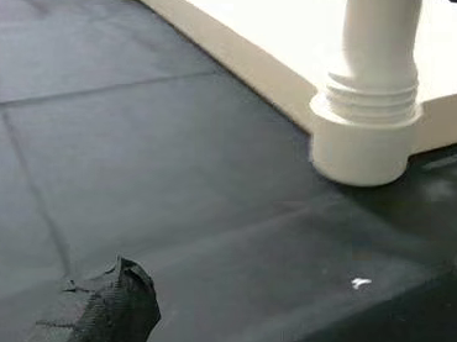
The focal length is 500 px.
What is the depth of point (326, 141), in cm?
26.4
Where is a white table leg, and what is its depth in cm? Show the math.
Pixel: (364, 109)
Edges: (329, 67), (416, 73)
Apparent span = sqrt((416 - 329)^2 + (73 - 67)^2) = 87 px
Physical span: about 4.3 cm
Depth = focal length * physical span / apparent span = 500 * 4.3 / 87 = 24.7 cm
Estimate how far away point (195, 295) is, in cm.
20.2
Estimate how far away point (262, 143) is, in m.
0.312
